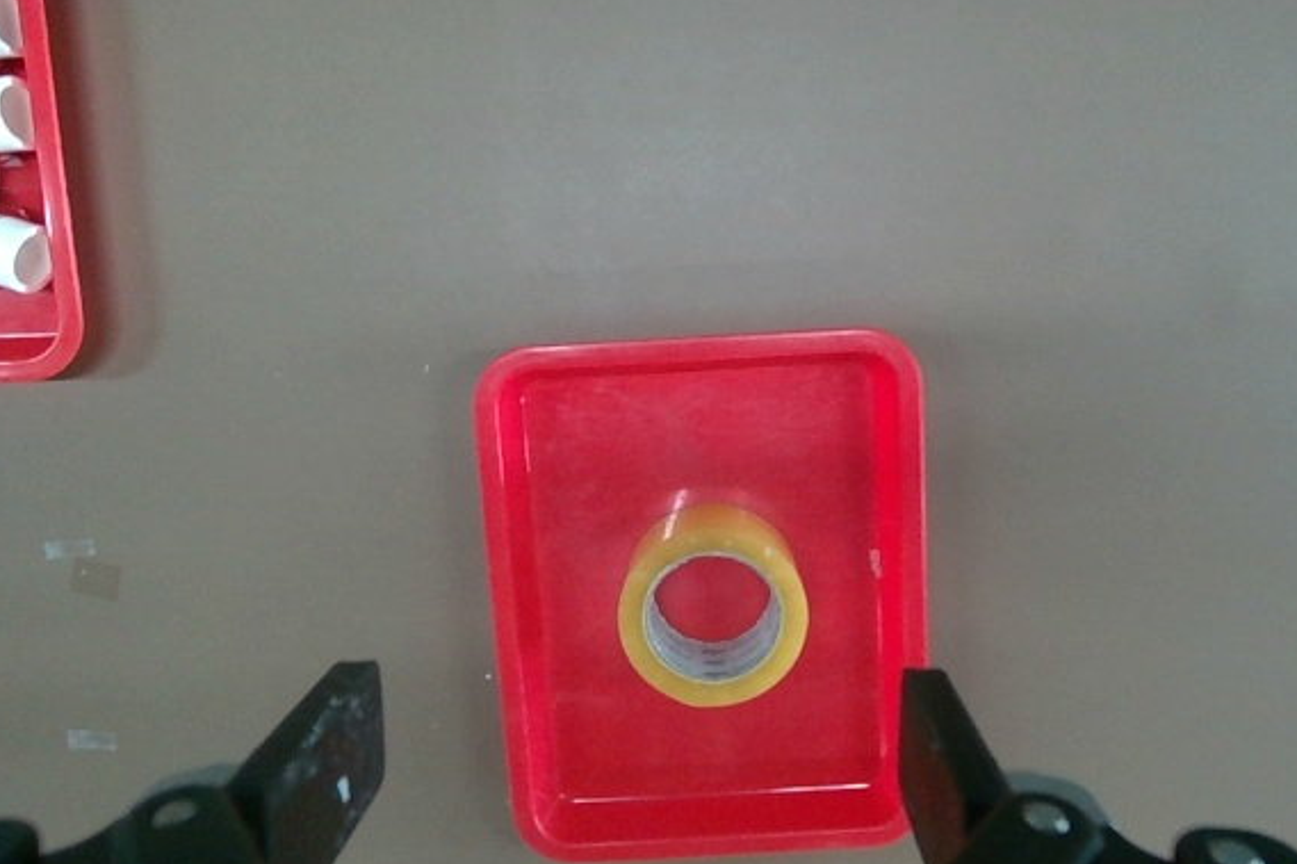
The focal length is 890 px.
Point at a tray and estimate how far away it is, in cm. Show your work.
Location: (545, 502)
Endpoints: (695, 340), (723, 853)
Span in pixels = √((723 − 695)² + (853 − 340)²) = 514 px
Physical span ≈ 33.2 cm
Depth = focal length × physical span / span in pixels = 890 × 33.2 / 514 = 57.5 cm
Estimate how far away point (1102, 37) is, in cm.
52.8
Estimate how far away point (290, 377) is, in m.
0.55
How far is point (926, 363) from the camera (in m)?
0.55
